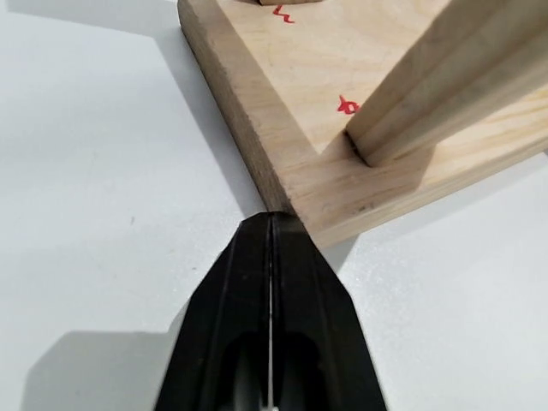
Query: how much farther is the surface at column 93, row 166 compared to the surface at column 36, row 289
(Unit: inches) Leave out the unit.
Result: 0.8
Query: how much farther is the surface at column 330, row 120 compared to the surface at column 449, row 38
(Unit: inches) Leave out the unit.
Result: 1.7
Query: How far is it from the surface at column 92, row 210 over to the surface at column 330, row 120? (Unit: inches) Leave out the unit.
Result: 4.0
Query: distance camera the surface at column 92, row 210
(Unit: inches) Leave out the unit.
Result: 3.9
